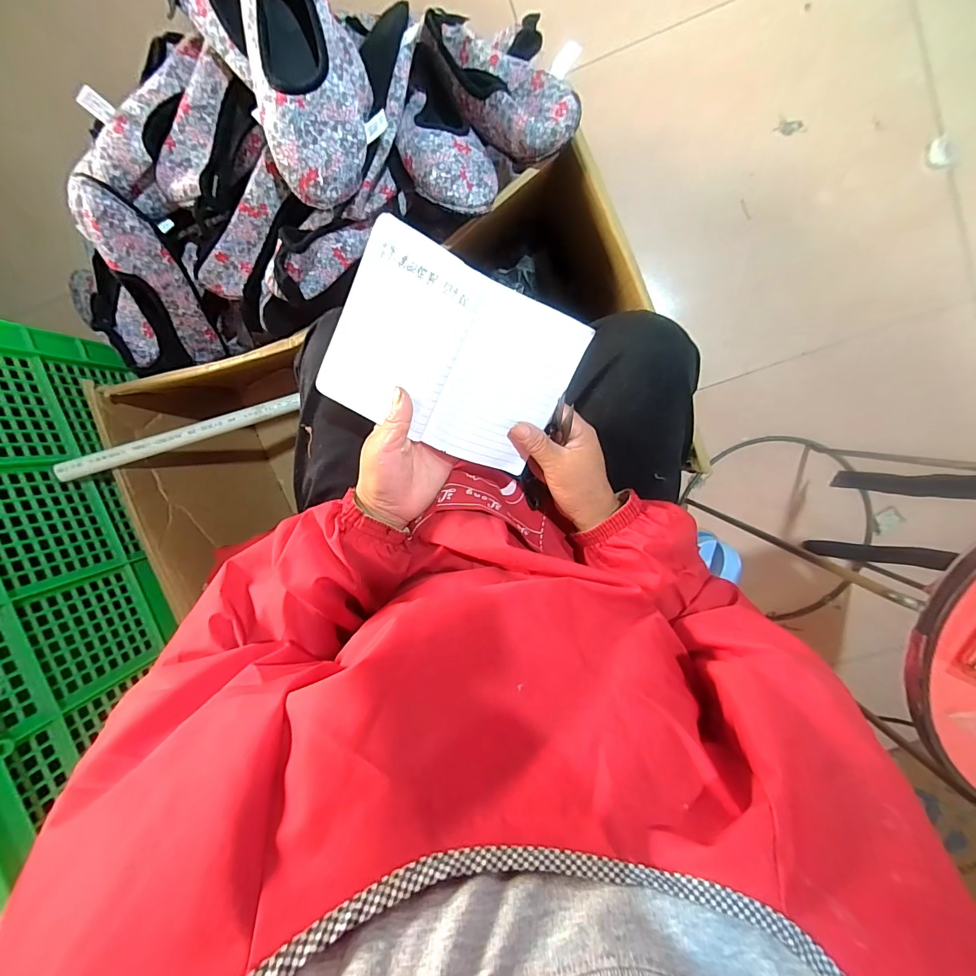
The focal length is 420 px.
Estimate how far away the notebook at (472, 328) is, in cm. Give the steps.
Opposite edges: (348, 293), (562, 400)
Actual span ≈ 20.2 cm
Span in the image = sqrt((562 - 348)^2 + (400 - 293)^2) = 239 px
Distance from the camera = focal length * actual span / span in the image = 420 * 20.2 / 239 = 35.5 cm
